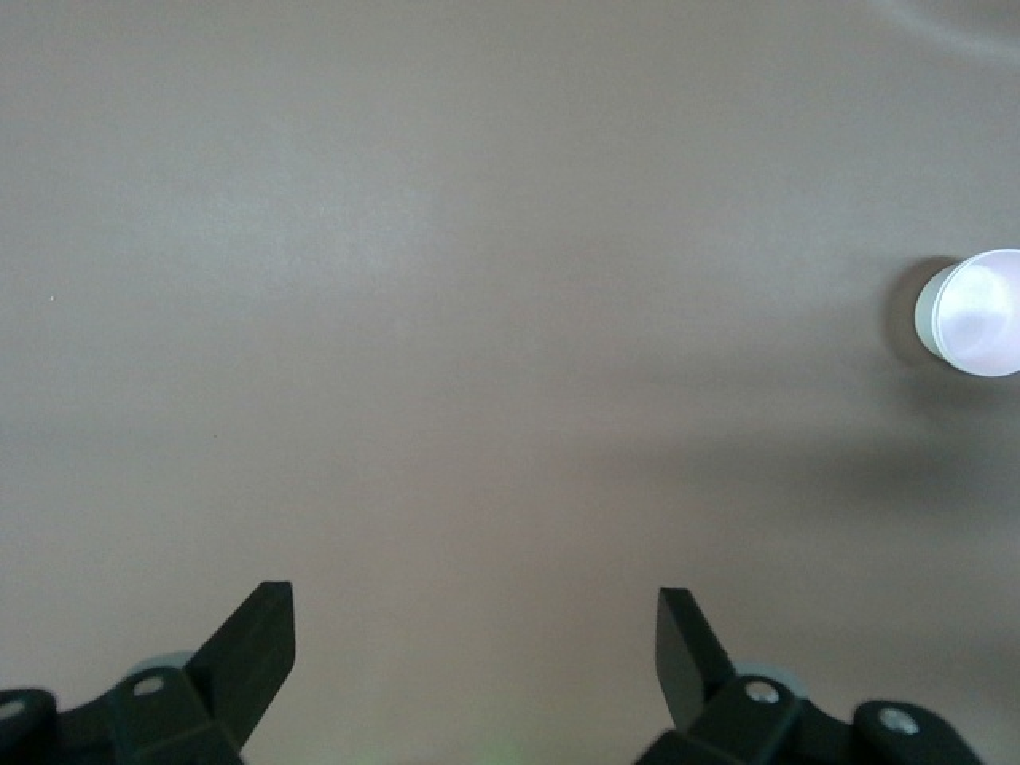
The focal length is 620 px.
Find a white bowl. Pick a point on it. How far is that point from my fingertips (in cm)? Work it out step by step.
Where the fingertips would meet: at (476, 622), depth ~ 16.4 cm
White bowl: at (968, 306), depth ~ 59.9 cm
Forward = object depth - fingertip depth = 59.9 - 16.4 = 43.5 cm
Right of the fingertips ~ 45.4 cm
Down from the fingertips ~ -14.3 cm
Distance = sqrt(forward**2 + right**2 + down**2) = sqrt(43.5**2 + 45.4**2 + (-14.3)**2) = 64.5 cm
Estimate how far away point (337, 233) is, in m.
0.604
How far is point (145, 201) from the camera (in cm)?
59.7
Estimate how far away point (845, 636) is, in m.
0.669
